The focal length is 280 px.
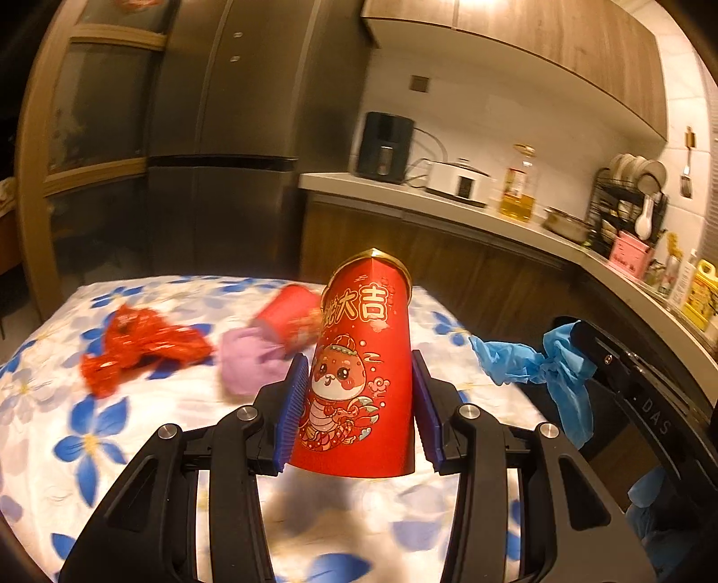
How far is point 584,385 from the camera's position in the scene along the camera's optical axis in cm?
12.3

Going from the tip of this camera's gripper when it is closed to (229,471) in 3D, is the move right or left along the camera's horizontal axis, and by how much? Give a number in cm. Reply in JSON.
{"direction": "left", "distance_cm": 3.1}

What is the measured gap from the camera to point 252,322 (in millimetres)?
280

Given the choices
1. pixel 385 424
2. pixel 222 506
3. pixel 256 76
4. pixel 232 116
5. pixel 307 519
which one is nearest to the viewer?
pixel 222 506

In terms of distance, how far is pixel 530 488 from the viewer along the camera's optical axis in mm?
53

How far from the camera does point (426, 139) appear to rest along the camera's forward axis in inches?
45.67

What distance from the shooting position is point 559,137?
3.180 ft

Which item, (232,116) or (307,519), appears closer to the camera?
(307,519)

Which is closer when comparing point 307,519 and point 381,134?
point 307,519

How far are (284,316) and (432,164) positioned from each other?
3.187 ft

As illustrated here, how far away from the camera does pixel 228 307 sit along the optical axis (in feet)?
1.199

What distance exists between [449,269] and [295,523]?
2.728ft

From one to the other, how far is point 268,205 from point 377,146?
1.728 ft

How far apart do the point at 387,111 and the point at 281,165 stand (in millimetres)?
771

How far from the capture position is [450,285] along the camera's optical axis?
0.883 metres

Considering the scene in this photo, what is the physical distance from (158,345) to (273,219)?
63.3 centimetres

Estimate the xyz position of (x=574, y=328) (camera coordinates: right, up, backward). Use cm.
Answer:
(14.2, -2.3, -14.0)

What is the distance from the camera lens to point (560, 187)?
3.537ft

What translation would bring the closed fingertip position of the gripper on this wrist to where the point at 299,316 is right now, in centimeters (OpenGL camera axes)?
(-6.3, 1.0, -17.1)

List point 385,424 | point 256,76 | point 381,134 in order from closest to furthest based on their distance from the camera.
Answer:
1. point 385,424
2. point 256,76
3. point 381,134

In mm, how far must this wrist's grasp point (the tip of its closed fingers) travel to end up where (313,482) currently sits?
126

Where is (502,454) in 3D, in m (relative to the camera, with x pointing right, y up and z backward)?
(0.039, -0.043, -0.057)

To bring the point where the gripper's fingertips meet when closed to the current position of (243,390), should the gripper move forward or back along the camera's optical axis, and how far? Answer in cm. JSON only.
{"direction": "forward", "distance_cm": 9.0}

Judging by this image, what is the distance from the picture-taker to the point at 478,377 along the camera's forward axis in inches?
13.42

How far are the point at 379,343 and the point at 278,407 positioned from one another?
0.041 meters

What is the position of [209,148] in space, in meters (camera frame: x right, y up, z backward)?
(-0.483, 0.478, -0.727)
